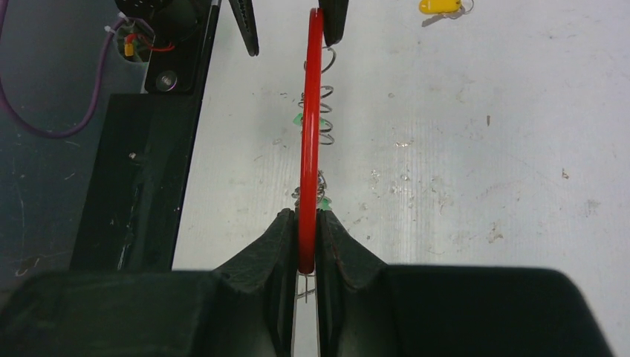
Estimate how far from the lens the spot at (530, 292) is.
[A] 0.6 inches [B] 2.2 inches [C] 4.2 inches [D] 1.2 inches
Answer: [D] 1.2 inches
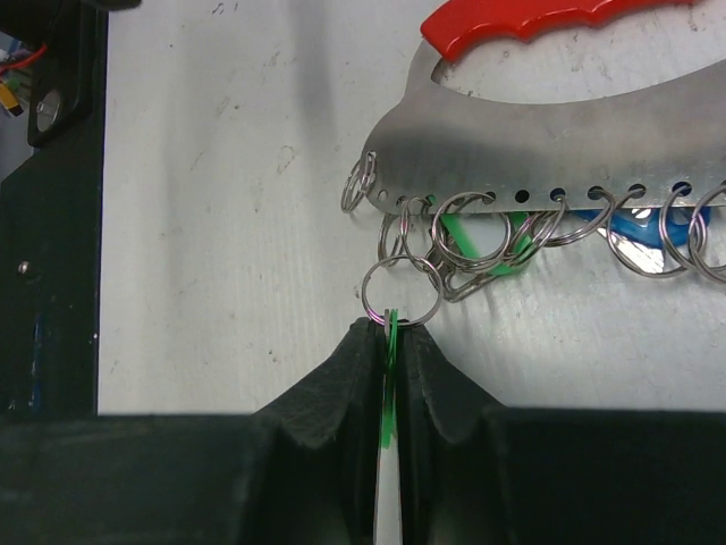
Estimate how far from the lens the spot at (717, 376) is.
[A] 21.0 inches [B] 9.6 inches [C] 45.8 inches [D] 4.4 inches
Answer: [D] 4.4 inches
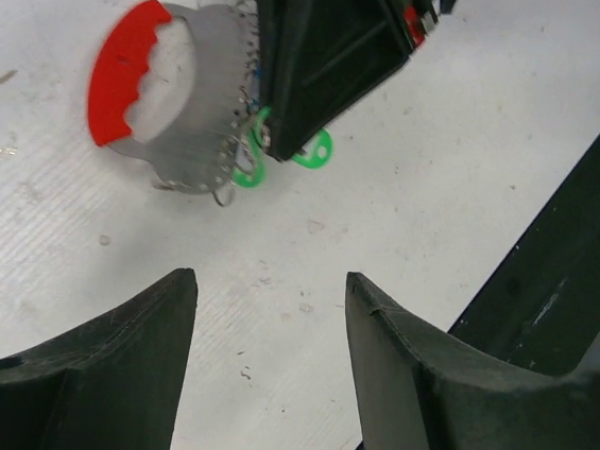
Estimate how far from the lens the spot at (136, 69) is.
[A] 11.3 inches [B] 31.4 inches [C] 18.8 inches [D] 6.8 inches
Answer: [A] 11.3 inches
